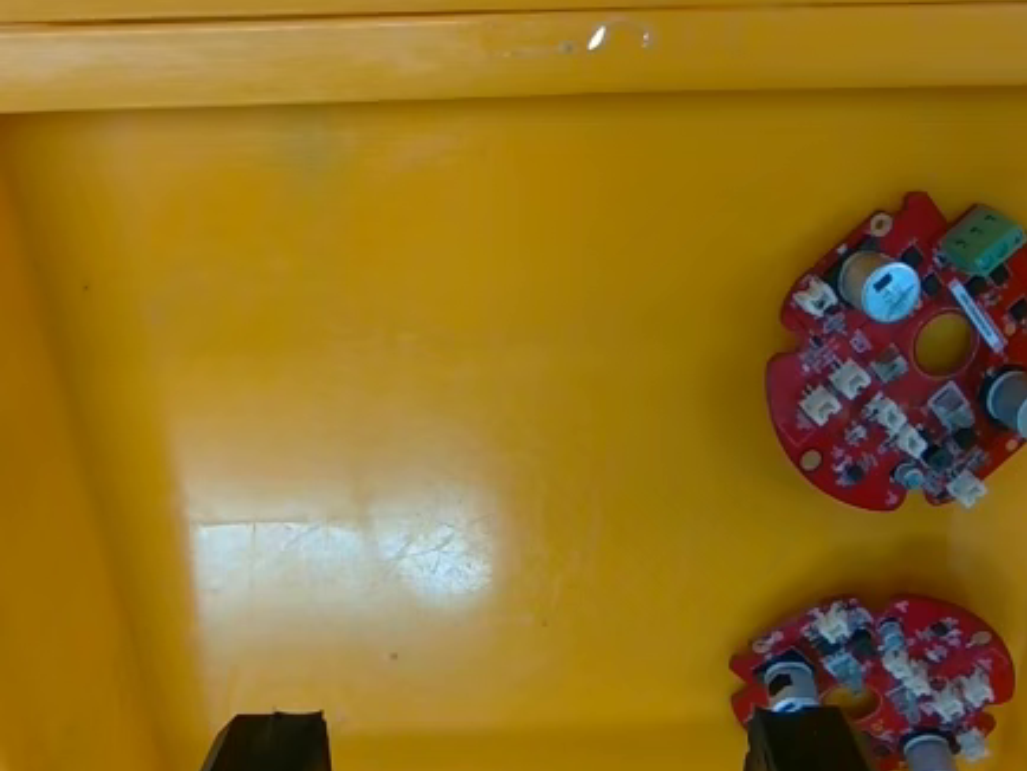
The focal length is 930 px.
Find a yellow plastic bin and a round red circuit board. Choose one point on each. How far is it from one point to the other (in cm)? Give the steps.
Yellow plastic bin: at (401, 225), depth ~ 24.8 cm
Round red circuit board: at (853, 405), depth ~ 26.1 cm
Difference across the image ~ 13.4 cm
Depth difference = 26.1 - 24.8 = 1.3 cm
Straight-line distance = sqrt(difference across the image**2 + depth difference**2) = sqrt(13.4**2 + 1.3**2) = 13.5 cm
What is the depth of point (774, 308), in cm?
26.2
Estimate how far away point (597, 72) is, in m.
0.172
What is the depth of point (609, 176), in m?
0.245
